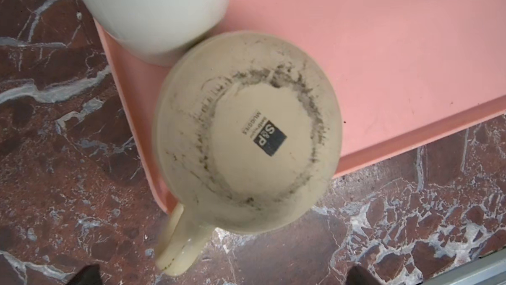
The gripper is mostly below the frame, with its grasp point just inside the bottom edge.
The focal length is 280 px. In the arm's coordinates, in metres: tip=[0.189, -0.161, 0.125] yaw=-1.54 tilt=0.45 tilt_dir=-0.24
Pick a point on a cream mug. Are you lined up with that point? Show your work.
Cream mug: at (246, 133)
Spot straight below the gripper: (215, 228)
Error right in the picture ≈ 0.010 m
Error up in the picture ≈ 0.045 m
Picture right, in the arm's axes = (cos(yaw), sin(yaw)) = (cos(-1.54), sin(-1.54)) = (0.031, -1.000)
Picture up, in the arm's axes = (-sin(yaw), cos(yaw)) = (1.000, 0.031)
Move = error right * picture right + error up * picture up = 0.010 * (0.031, -1.000) + 0.045 * (1.000, 0.031) = (0.045, -0.009) m
Target = tip + move = (0.189, -0.161) + (0.045, -0.009) = (0.234, -0.170) m
Distance to move = sqrt(0.045^2 + (-0.009)^2) = 0.046 m
Lined up (within 0.02 m)? 0.046 >= 0.02, so no
